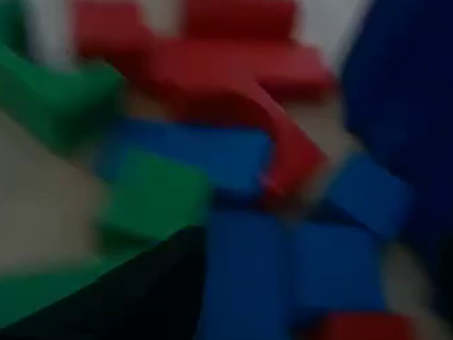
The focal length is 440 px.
[request] A person facing the same way as the camera: which side of the small green cube at <159, 196> is the small blue block at <367, 196> on for them, right or left?
[reply] right
[request] To make the centring error on the small blue block at <367, 196> worse, should the camera be rotated left or right?
[reply] left
